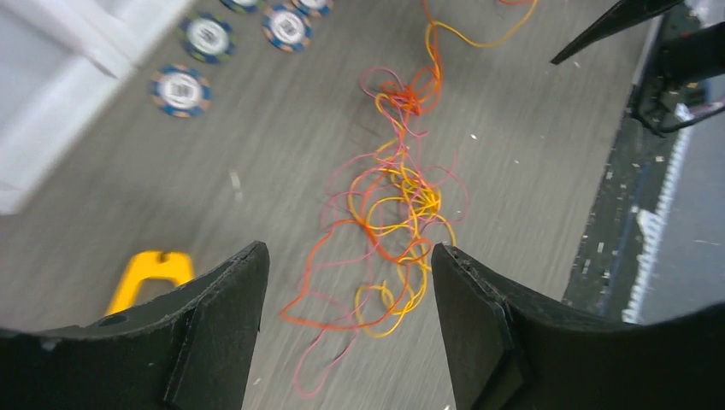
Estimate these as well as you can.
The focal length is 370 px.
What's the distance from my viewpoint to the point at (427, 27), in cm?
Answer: 36.9 cm
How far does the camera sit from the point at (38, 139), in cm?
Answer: 22.1 cm
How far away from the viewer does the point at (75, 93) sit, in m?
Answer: 0.227 m
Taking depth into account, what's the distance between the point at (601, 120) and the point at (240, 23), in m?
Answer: 0.433 m
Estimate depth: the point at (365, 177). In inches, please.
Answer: 13.4 in
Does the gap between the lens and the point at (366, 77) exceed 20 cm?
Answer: Yes
